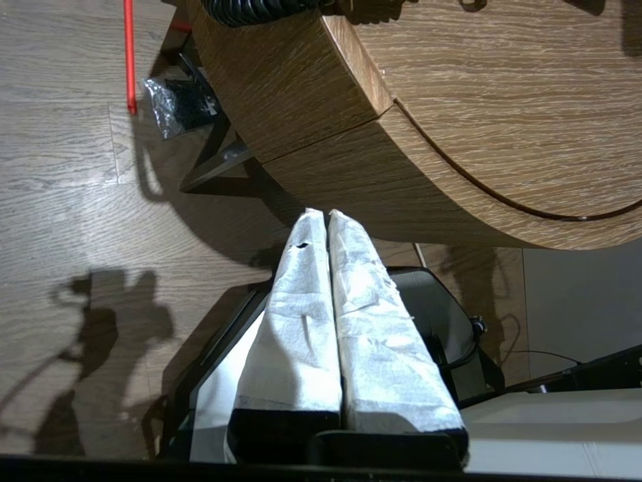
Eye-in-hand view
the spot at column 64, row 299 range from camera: 66 centimetres
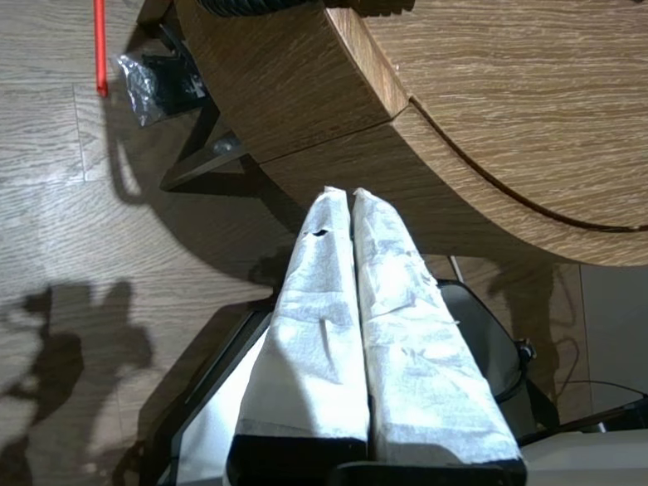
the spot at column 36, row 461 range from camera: 69 centimetres
